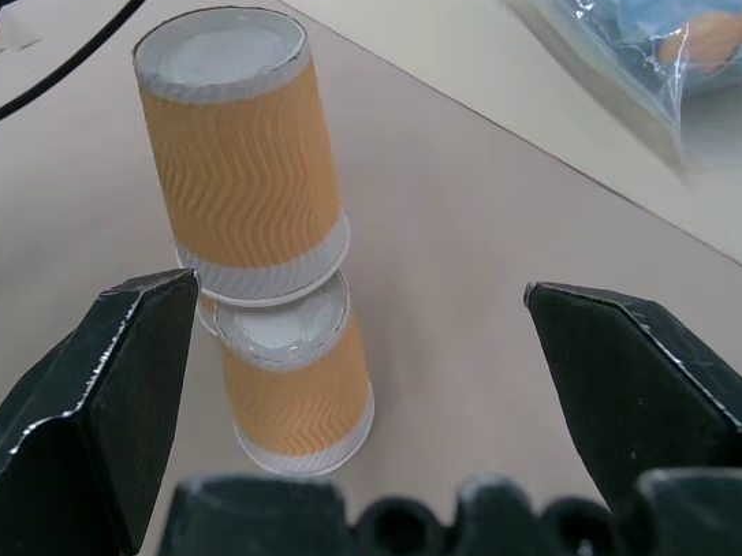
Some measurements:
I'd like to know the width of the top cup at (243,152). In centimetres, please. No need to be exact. 5 centimetres
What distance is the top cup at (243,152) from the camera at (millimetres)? 148 millimetres
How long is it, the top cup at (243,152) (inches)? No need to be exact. 4 inches
